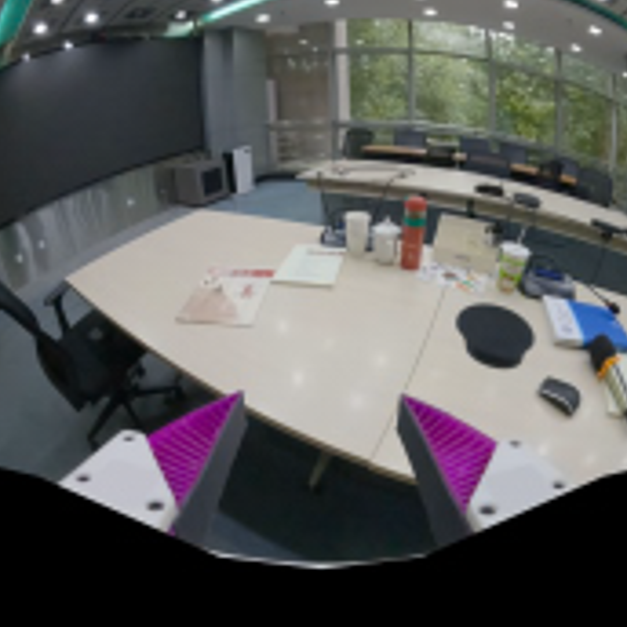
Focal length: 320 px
**Question:** which one is more distant pixel (x=85, y=82) or pixel (x=238, y=67)
**Answer:** Pixel (x=238, y=67).

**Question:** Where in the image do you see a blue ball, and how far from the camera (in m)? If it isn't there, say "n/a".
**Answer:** n/a

**Question:** Find the distance between the large pale conference table seen at (x=297, y=366) and the camera. If it isn't there, say "n/a".
**Answer:** Roughly 0.64 m.

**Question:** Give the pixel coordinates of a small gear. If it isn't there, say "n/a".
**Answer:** n/a

